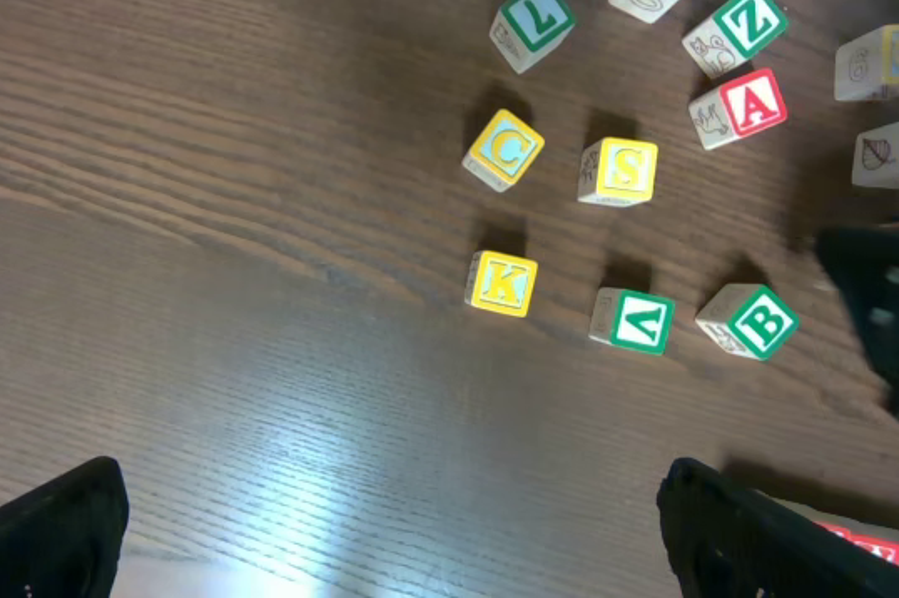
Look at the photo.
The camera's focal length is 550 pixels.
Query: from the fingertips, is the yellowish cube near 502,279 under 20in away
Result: yep
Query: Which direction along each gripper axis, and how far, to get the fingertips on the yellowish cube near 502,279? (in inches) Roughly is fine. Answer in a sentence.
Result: You'd move 2in right, 2in down and 7in forward.
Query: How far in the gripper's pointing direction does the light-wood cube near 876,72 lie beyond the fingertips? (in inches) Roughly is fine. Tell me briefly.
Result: 9in or so.
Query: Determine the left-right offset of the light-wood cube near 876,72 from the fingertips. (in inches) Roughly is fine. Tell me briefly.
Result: Probably 10in right.
